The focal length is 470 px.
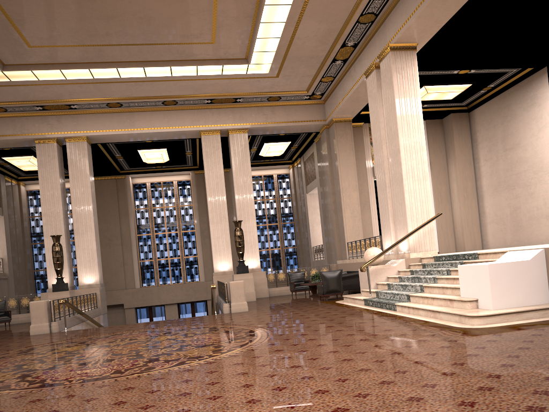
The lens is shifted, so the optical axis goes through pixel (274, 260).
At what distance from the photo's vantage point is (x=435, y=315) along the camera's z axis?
24.8 ft

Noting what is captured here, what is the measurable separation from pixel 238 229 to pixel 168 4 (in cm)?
725

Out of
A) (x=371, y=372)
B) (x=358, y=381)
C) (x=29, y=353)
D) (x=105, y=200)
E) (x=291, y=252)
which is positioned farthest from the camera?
(x=291, y=252)

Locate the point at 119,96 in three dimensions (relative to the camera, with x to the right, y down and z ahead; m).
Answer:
(-5.23, -5.53, 15.93)

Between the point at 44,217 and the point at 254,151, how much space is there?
376 inches

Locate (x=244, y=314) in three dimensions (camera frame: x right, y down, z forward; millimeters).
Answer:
(-728, 1317, 11558)

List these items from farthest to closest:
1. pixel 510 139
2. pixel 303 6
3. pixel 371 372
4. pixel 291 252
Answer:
pixel 291 252 → pixel 510 139 → pixel 303 6 → pixel 371 372

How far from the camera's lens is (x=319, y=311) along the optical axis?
33.9ft

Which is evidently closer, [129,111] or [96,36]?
[96,36]

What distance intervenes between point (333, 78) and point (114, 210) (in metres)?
12.9

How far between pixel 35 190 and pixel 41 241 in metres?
2.57

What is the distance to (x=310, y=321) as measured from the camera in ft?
29.1

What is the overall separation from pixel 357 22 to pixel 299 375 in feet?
35.6

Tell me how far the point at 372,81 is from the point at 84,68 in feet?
27.1

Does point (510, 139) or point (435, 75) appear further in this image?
point (510, 139)

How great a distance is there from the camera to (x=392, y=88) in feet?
39.2

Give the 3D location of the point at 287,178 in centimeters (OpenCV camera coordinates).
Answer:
(71, -441, 2547)

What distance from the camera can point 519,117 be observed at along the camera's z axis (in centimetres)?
1575

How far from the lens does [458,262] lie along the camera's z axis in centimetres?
948

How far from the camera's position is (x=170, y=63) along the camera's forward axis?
46.0ft

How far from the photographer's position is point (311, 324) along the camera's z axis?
27.2 ft

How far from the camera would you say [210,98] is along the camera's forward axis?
16.7m

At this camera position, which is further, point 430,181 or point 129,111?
point 430,181
